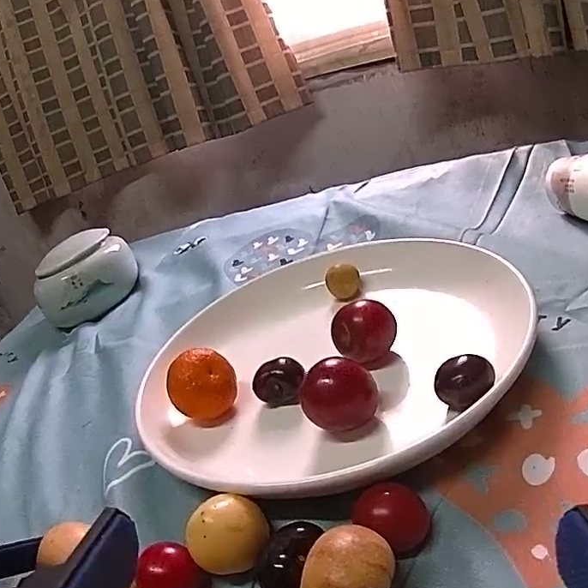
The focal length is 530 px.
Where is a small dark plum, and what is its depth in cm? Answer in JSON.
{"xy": [465, 380], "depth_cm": 25.7}
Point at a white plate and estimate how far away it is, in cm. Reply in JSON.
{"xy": [454, 298], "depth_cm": 35.8}
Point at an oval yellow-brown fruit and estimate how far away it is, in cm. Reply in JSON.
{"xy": [350, 565], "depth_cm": 17.1}
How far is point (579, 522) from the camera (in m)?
0.101
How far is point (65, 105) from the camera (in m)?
1.032
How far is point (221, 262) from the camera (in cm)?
55.0
